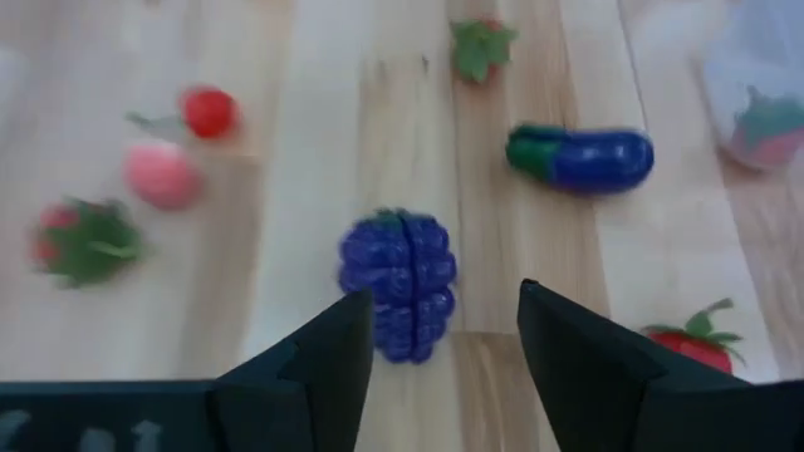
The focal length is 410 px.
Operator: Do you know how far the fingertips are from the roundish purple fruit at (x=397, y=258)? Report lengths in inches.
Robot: Around 1.8 in.
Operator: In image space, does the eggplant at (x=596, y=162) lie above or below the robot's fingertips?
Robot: Above.
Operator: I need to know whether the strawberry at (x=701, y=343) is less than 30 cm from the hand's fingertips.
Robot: Yes.
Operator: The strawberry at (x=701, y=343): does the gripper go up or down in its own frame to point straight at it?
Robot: Down.
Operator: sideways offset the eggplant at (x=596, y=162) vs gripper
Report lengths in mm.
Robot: 84 mm right.
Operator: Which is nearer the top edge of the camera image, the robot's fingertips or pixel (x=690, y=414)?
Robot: The robot's fingertips.
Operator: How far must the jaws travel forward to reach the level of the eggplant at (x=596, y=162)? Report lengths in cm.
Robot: Around 10.5 cm.
